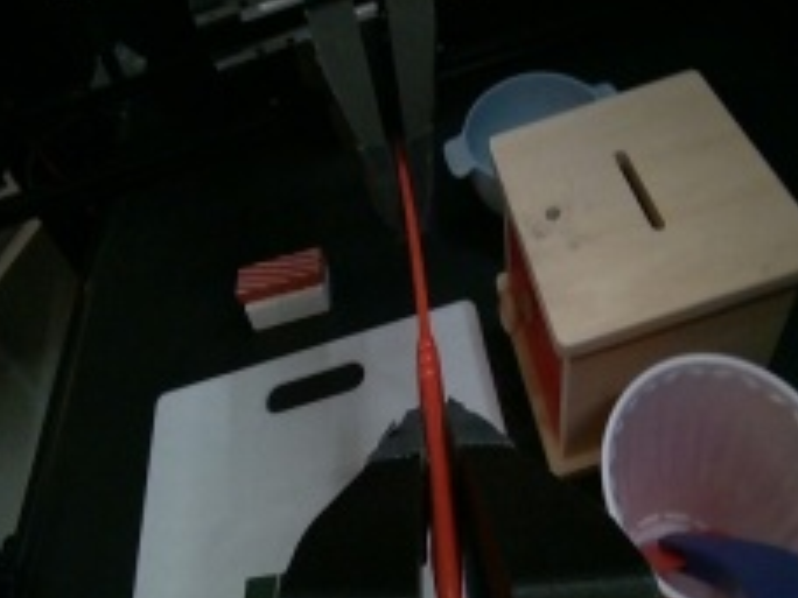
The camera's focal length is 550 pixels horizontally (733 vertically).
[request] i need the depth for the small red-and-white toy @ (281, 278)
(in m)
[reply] 0.466 meters.
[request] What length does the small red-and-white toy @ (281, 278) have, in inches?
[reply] 3.0 inches.
